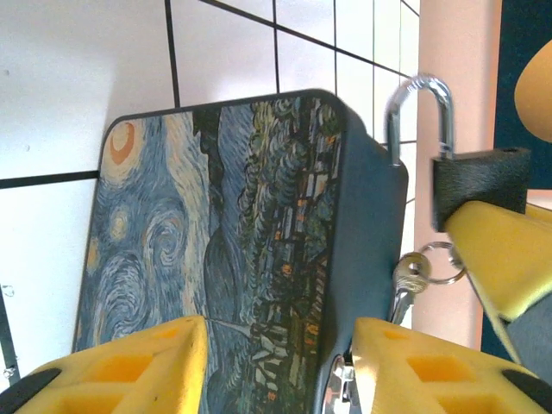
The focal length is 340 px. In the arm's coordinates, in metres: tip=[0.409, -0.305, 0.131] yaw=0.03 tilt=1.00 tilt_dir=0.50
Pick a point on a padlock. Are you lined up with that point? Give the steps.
Padlock: pixel (493, 177)
Going straight down, the gripper lands at: (272, 331)
Error right in the image: about 0.077 m
Error up in the image: about 0.044 m
Image right, in the arm's axes = (cos(yaw), sin(yaw)) = (cos(0.03), sin(0.03)) = (1.000, 0.030)
Image up, in the arm's axes = (-sin(yaw), cos(yaw)) = (-0.030, 1.000)
Move = error right * image right + error up * image up = 0.077 * (1.000, 0.030) + 0.044 * (-0.030, 1.000) = (0.076, 0.046) m
Target = tip + move = (0.409, -0.305) + (0.076, 0.046) = (0.485, -0.259) m
Length of the move = sqrt(0.076^2 + 0.046^2) = 0.089 m
Lined up (within 0.02 m)? 0.089 >= 0.02, so no
